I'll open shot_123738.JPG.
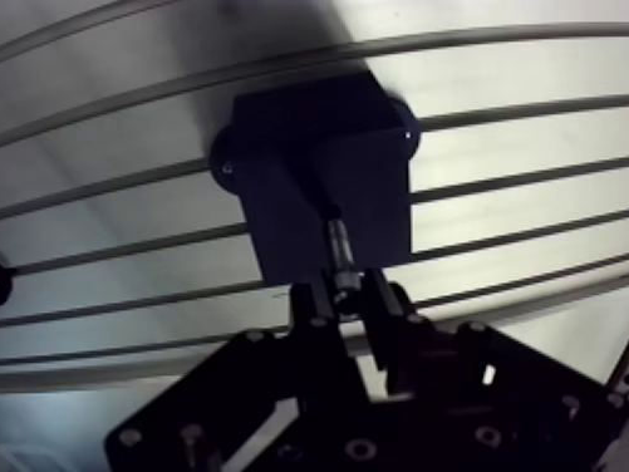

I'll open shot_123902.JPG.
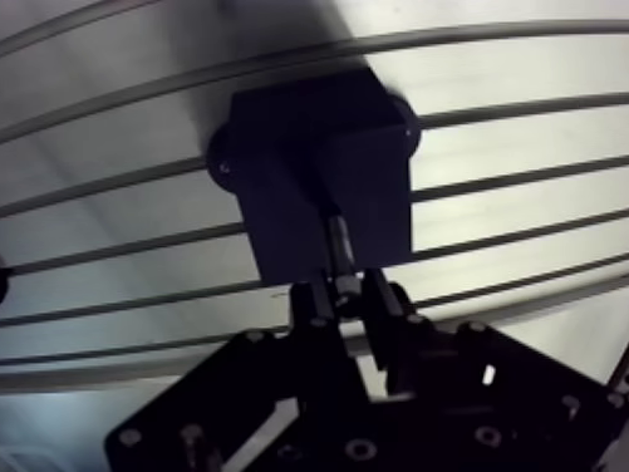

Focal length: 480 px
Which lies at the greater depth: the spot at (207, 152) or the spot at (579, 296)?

spot at (579, 296)

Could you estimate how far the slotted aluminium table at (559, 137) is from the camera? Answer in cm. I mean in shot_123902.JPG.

27.8

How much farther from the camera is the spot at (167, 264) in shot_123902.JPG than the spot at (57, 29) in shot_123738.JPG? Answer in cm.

9.9

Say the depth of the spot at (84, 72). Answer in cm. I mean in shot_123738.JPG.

22.4

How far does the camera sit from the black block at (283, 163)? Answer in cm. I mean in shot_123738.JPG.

19.6

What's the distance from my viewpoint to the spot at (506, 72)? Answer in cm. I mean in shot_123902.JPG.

24.8

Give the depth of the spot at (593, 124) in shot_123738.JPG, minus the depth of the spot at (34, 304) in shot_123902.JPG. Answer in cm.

-4.2

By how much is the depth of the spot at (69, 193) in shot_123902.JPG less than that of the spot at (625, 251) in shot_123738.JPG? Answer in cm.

8.5

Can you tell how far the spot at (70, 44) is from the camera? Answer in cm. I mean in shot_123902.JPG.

21.0

